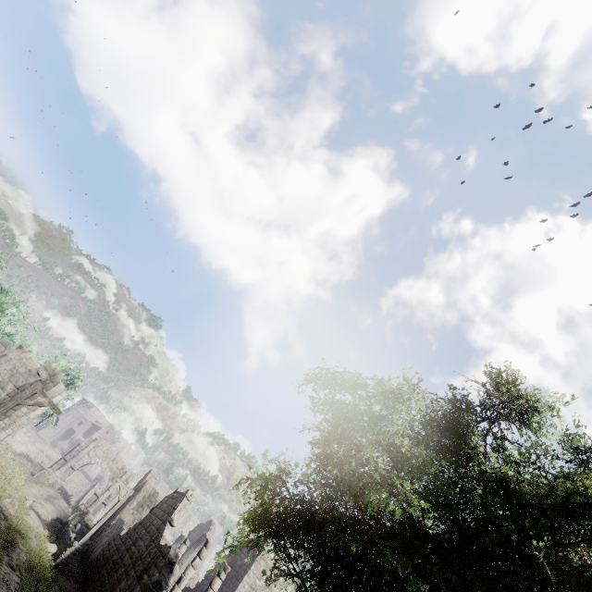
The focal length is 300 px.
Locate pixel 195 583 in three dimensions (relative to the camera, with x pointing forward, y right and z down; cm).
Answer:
(2930, -993, 2843)

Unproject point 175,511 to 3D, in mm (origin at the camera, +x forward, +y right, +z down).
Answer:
(18172, -7411, 13260)

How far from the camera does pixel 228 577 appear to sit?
25484 mm

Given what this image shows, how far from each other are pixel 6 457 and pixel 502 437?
119 feet

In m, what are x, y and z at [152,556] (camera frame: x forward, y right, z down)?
(15.38, -7.47, 13.53)

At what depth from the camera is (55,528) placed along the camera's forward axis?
2206 cm

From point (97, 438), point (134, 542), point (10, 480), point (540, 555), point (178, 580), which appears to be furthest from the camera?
point (97, 438)

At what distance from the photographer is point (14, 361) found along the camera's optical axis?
25.0 meters

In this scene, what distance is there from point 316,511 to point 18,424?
2890cm

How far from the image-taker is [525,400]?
9.00 metres

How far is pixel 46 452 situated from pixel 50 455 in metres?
0.90

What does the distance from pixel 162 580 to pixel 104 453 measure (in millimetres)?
30455

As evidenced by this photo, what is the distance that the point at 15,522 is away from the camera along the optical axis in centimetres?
1655

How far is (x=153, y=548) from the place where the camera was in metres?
16.0

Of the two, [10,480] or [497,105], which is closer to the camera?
[10,480]

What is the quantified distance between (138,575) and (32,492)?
54.3 ft

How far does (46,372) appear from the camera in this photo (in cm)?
1833

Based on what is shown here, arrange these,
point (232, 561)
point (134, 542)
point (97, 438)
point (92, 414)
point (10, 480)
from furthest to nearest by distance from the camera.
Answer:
point (92, 414) → point (97, 438) → point (232, 561) → point (10, 480) → point (134, 542)

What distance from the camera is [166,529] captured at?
56.1 ft

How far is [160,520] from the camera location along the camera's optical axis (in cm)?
1861

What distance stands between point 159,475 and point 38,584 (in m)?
19.3

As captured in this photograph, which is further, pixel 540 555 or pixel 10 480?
pixel 10 480

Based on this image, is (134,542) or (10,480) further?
(10,480)
